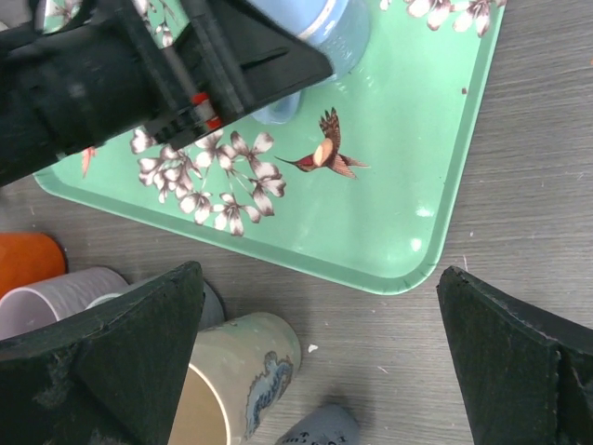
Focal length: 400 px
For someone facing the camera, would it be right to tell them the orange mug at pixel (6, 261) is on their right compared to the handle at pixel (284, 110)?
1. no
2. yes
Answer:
2. yes
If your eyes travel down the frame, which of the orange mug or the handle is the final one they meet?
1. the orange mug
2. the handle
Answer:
1. the orange mug
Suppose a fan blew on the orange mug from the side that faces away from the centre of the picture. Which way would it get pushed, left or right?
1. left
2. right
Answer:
2. right
